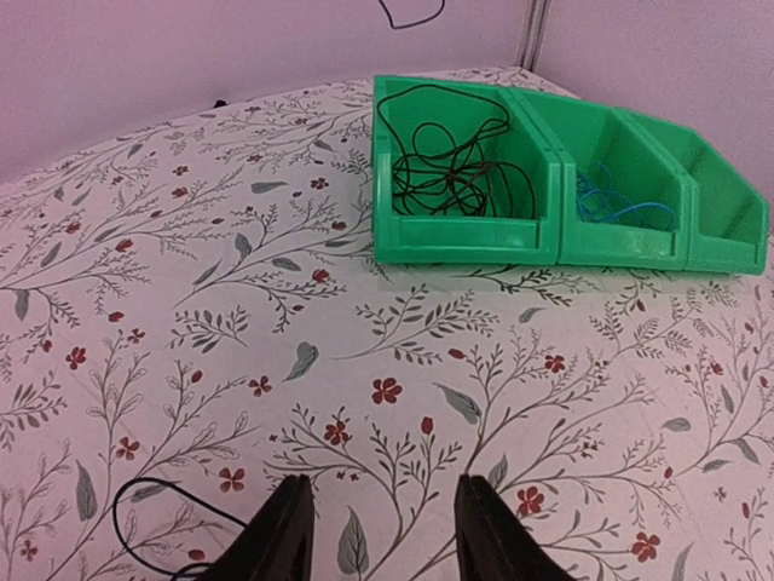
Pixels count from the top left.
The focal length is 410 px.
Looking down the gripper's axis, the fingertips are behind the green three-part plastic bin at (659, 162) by 23.1cm.
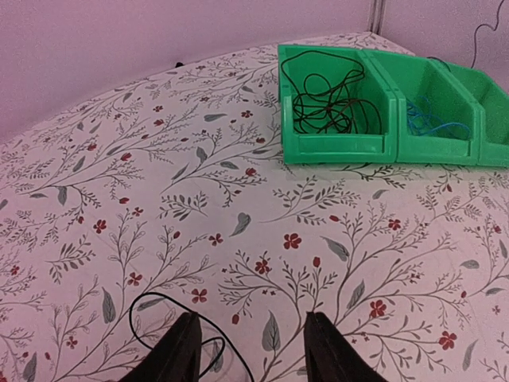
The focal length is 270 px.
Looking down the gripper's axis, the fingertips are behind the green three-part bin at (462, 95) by 21.8cm.
